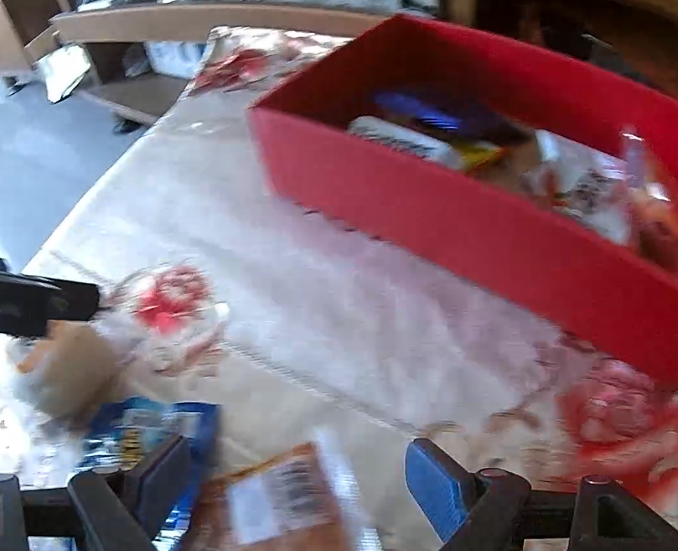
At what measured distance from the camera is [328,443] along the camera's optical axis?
212mm

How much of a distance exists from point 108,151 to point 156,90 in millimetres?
216

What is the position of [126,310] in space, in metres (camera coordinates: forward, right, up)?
(0.269, -0.127, -0.019)

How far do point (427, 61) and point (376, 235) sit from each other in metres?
0.185

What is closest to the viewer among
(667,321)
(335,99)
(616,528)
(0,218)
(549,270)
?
(616,528)

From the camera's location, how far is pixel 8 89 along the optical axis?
1245 millimetres

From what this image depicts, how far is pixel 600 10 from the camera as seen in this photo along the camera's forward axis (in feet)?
1.237

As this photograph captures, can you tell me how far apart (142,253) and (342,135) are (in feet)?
0.498

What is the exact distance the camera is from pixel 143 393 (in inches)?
9.21

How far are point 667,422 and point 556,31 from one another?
0.382m

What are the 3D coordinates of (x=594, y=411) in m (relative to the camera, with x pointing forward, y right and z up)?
(0.208, 0.128, -0.063)

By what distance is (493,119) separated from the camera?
12.92 inches

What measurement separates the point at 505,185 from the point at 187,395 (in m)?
0.237

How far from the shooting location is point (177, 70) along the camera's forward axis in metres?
0.751

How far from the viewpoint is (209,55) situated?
48.1 centimetres

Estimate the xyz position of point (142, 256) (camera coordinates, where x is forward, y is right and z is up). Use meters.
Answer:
(0.294, -0.126, 0.014)

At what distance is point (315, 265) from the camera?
0.278 meters

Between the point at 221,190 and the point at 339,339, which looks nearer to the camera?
the point at 339,339

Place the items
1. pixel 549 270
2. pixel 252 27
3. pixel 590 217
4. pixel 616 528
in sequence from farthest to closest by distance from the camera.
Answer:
pixel 252 27
pixel 590 217
pixel 549 270
pixel 616 528

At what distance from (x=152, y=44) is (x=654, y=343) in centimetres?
83.6

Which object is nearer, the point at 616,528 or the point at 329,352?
the point at 616,528

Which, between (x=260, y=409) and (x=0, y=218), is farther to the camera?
(x=0, y=218)

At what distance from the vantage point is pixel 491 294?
0.838 feet
